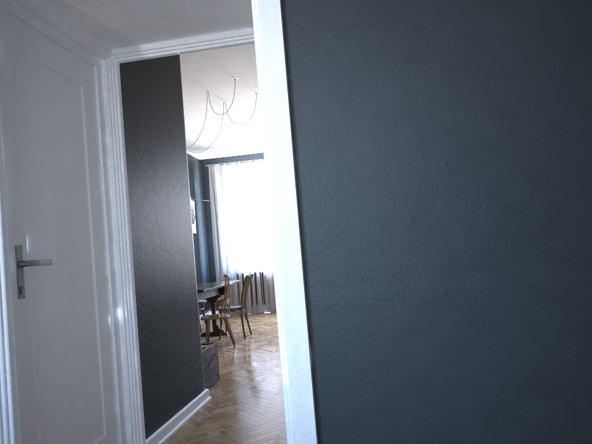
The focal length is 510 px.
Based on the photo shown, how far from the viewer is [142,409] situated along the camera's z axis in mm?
2738

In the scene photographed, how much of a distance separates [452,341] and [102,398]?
1799 mm

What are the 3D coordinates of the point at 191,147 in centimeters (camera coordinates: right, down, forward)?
(-181, -143, 889)

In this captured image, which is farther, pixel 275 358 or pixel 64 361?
pixel 275 358

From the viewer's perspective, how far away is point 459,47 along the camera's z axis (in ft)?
5.22

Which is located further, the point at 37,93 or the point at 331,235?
the point at 37,93

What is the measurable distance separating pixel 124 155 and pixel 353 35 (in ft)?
5.29

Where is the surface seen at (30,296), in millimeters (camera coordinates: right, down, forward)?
(-1079, 271, 2087)

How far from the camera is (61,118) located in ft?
7.89

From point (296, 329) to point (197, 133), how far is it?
22.1ft

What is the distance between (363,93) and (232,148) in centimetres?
781

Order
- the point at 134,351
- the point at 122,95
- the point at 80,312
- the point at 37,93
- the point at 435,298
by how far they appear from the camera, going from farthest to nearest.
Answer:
the point at 122,95 → the point at 134,351 → the point at 80,312 → the point at 37,93 → the point at 435,298

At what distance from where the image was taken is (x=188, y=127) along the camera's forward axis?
7513mm

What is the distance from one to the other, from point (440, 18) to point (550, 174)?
23.3 inches

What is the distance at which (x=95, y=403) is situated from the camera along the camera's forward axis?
2472 millimetres

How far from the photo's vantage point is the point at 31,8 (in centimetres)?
217

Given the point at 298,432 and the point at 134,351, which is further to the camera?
the point at 134,351

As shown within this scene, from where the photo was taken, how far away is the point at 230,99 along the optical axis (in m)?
6.33

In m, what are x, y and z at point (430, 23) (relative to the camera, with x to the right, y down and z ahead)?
(0.42, -0.65, 1.61)

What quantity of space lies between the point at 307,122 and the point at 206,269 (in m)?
8.14

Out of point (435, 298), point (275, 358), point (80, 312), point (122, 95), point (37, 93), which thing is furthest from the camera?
point (275, 358)

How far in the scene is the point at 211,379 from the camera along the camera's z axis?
4.25m

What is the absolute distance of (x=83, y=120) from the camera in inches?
102
